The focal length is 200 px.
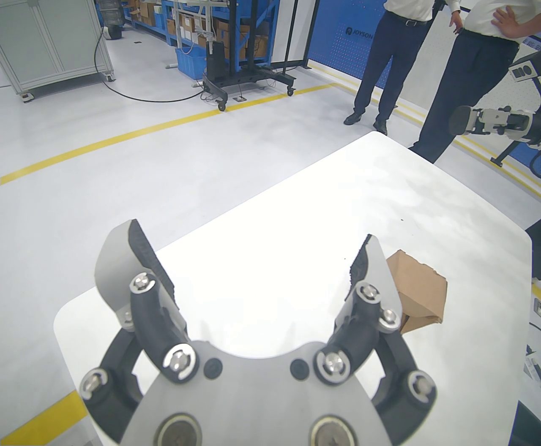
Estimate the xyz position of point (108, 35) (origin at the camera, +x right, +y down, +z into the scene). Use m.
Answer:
(-2.725, -3.470, 3.301)

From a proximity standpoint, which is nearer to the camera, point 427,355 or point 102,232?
point 427,355

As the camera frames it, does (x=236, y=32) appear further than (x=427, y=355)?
Yes

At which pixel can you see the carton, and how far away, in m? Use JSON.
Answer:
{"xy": [418, 290], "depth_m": 0.267}

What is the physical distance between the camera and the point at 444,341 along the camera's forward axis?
1.028 ft

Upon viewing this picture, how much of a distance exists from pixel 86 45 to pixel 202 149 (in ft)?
6.25

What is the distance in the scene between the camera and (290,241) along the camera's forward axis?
0.38 metres

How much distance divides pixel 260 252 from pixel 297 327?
0.13m

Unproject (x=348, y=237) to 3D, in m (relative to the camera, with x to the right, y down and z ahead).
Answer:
(0.185, 0.022, 0.413)

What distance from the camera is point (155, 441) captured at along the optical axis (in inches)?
1.71

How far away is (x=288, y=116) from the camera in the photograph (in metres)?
2.03

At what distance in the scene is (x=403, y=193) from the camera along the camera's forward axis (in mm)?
532

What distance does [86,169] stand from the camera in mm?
1268

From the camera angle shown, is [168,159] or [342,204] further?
[168,159]

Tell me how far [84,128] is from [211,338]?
2.09 m

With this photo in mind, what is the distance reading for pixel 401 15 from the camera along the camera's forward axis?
1.26m

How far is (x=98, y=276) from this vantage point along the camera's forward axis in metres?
0.08

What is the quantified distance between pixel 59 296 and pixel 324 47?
13.200 feet
